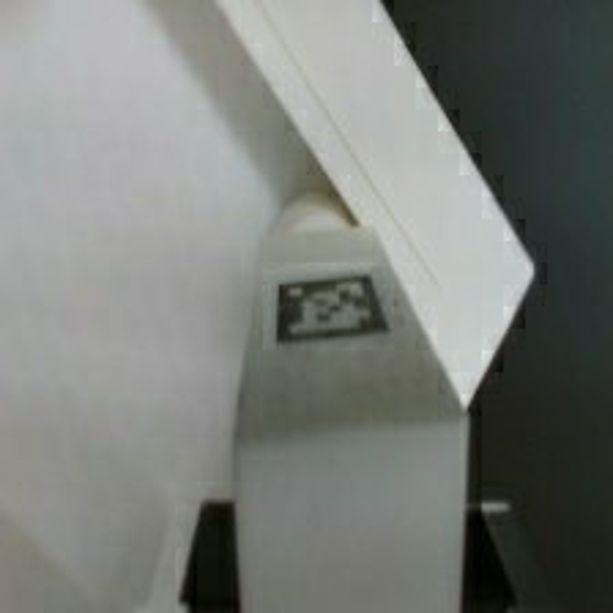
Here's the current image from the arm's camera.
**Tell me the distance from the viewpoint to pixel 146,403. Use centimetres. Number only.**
14.8

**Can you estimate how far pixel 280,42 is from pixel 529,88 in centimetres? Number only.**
8.8

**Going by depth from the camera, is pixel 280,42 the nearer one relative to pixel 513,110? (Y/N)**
Y

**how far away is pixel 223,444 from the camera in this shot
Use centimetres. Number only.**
15.2

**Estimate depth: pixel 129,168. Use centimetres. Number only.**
13.6

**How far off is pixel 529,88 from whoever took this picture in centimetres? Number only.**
14.5

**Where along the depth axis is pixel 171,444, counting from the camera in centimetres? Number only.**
15.1

